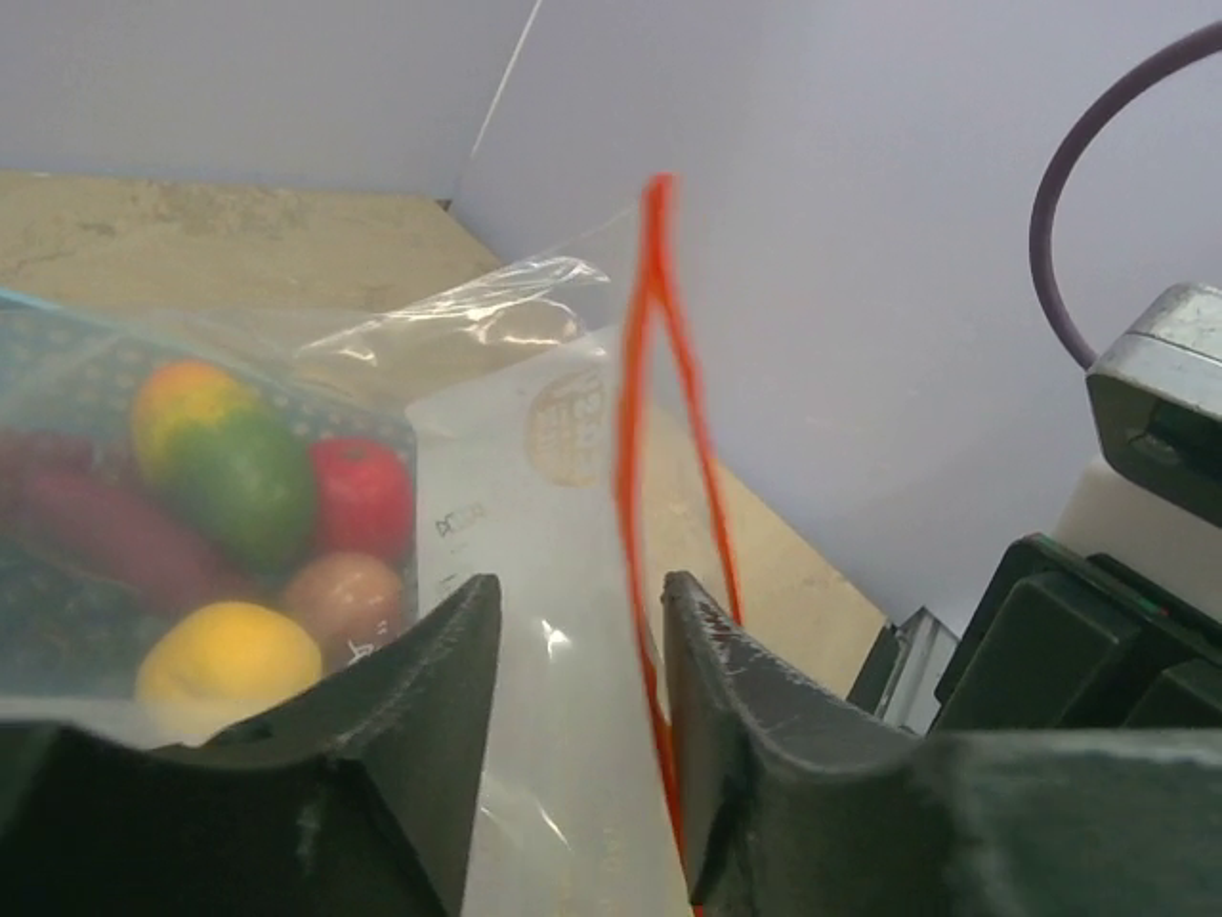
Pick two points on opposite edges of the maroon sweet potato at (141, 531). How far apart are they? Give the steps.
True span ≈ 3.6 cm
Edge pixels: (115, 580), (156, 504)
Span in pixels = sqrt((156 - 115)^2 + (580 - 504)^2) = 86 px
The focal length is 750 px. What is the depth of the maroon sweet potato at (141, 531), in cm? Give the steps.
Distance = focal length * true span / span in pixels = 750 * 3.6 / 86 = 31.4 cm
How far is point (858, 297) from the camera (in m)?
0.707
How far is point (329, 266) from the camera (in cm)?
66.7
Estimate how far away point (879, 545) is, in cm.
75.5
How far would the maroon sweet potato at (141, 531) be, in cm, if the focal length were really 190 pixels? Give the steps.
Distance = focal length * true span / span in pixels = 190 * 3.6 / 86 = 8.0 cm
